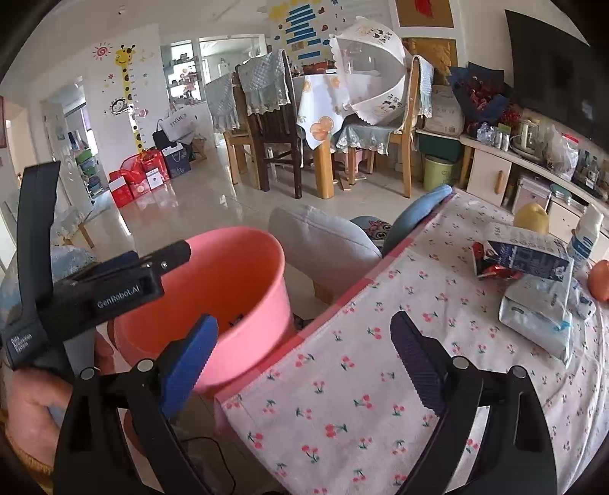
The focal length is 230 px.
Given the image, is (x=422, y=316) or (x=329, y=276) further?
(x=329, y=276)

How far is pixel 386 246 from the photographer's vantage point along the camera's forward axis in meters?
0.400

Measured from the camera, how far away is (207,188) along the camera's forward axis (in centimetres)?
199.7

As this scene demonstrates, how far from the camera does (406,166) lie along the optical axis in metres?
1.279

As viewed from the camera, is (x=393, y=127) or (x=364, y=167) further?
(x=364, y=167)

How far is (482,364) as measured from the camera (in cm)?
16.8

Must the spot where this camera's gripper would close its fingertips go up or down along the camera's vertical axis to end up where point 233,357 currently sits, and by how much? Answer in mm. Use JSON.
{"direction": "down", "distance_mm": 55}

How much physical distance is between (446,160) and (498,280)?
1.316 m

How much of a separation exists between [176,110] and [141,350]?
3.323 metres

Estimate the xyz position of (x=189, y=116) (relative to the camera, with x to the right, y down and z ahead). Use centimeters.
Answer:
(-150.8, -175.2, 239.1)

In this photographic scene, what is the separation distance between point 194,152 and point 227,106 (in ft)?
6.212

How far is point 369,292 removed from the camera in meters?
0.266

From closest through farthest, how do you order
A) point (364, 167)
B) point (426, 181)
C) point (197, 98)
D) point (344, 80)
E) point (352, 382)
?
point (352, 382) → point (344, 80) → point (426, 181) → point (364, 167) → point (197, 98)

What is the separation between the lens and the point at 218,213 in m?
1.541

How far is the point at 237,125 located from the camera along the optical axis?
1.366m

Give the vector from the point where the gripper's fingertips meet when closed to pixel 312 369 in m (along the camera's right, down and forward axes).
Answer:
(0.005, 0.072, 0.071)

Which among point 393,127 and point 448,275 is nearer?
point 448,275

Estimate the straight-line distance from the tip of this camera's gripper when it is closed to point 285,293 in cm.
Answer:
12.0

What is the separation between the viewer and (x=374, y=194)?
1454 mm

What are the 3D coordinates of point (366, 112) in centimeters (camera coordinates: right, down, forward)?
(32.8, -76.2, 109.3)

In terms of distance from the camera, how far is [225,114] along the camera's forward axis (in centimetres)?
136.0

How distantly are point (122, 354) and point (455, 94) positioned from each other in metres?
1.644

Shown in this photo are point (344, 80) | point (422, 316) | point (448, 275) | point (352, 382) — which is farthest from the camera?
point (344, 80)

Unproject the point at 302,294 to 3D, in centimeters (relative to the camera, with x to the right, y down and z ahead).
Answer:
(-1.1, 10.7, 58.8)

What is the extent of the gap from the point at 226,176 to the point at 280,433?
2312 millimetres

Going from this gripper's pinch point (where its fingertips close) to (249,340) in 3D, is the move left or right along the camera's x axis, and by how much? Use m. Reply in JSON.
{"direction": "left", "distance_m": 0.050}

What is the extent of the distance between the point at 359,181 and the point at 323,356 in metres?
1.598
